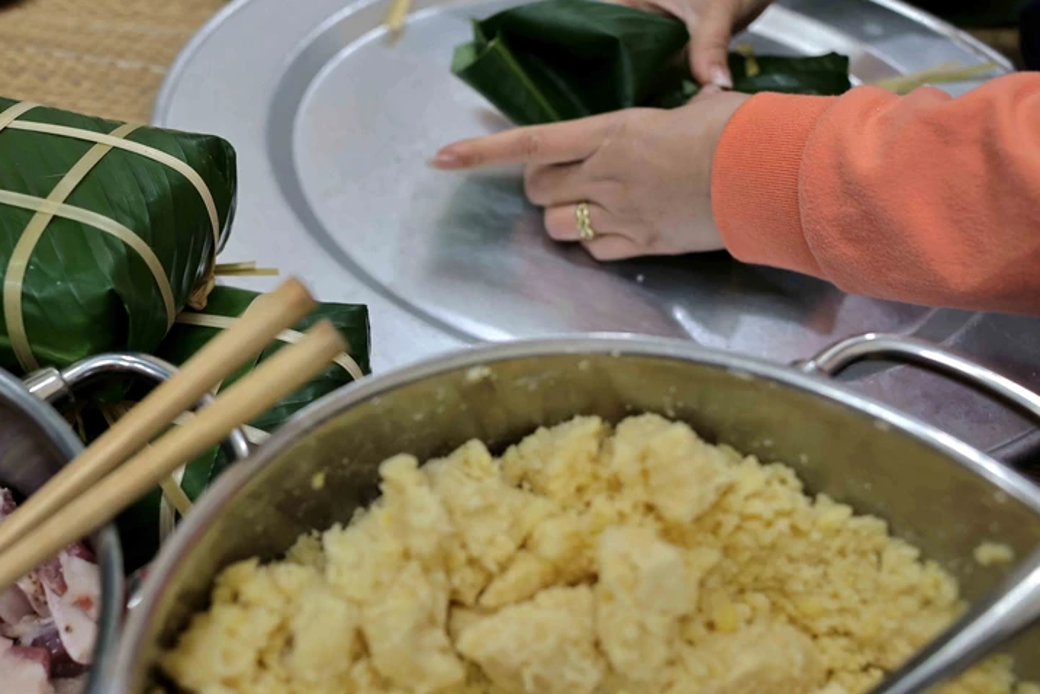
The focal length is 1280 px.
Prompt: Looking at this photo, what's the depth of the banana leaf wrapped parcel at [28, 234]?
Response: The banana leaf wrapped parcel at [28, 234] sits about 53.6 centimeters away.

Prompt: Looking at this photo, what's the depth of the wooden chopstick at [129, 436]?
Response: The wooden chopstick at [129, 436] sits about 42.7 centimeters away.

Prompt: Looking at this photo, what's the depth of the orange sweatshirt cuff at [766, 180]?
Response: The orange sweatshirt cuff at [766, 180] sits about 62.3 centimeters away.

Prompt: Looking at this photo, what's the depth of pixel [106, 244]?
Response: Pixel [106, 244] sits about 53.3 centimeters away.

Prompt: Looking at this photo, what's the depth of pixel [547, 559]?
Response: Pixel [547, 559] sits about 45.1 centimeters away.

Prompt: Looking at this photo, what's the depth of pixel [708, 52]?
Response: Pixel [708, 52] sits about 75.3 centimeters away.

